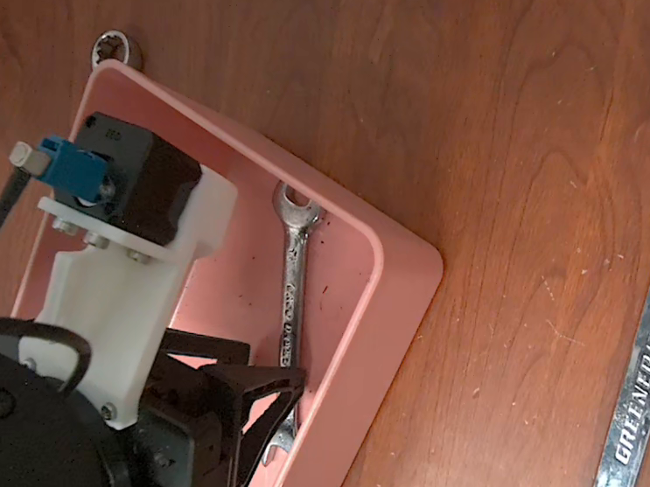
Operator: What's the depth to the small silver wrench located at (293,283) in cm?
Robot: roughly 32.4 cm
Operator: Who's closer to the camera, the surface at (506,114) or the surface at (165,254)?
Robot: the surface at (165,254)
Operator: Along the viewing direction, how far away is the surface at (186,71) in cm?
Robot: roughly 37.9 cm
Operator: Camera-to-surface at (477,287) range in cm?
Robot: roughly 27.1 cm
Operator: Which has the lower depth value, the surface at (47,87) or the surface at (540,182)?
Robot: the surface at (540,182)
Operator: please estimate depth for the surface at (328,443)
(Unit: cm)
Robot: roughly 26.4 cm
